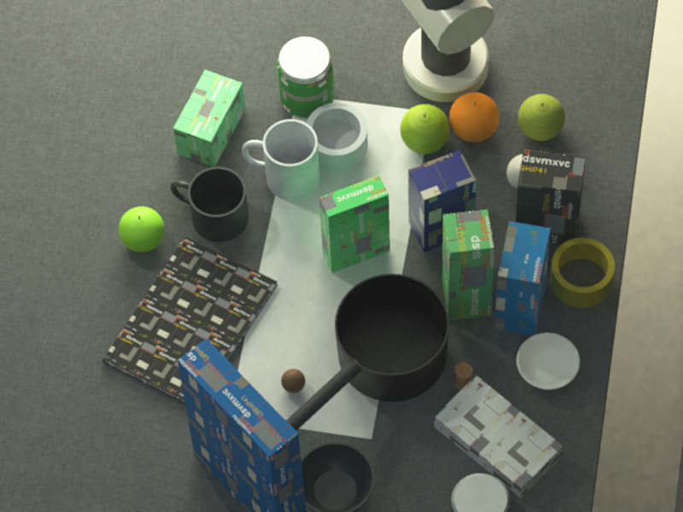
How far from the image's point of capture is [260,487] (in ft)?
12.258

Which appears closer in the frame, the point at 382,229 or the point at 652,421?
the point at 382,229

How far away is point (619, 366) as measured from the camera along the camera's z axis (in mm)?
4777

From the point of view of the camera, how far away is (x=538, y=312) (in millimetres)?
3991

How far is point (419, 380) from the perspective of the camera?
3.927 metres

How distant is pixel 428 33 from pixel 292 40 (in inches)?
8.76

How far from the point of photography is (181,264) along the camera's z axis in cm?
408.3

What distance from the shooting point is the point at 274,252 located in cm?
410.2

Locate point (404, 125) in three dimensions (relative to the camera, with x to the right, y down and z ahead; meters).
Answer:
(0.098, -0.203, 4.140)

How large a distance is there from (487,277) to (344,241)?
0.761 feet

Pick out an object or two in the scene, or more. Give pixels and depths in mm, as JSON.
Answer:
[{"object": "mug", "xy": [288, 159], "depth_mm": 4178}, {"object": "jar", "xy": [305, 76], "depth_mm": 4122}]

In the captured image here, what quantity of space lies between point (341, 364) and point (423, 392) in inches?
5.14

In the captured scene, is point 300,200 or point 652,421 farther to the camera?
point 652,421

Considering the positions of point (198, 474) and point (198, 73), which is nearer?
point (198, 474)

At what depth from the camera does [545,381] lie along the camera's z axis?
3.978m

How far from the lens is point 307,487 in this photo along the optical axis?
153.34 inches

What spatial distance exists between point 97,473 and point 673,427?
1.234 m

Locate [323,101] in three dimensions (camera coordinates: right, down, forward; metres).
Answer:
(-0.028, -0.243, 4.190)
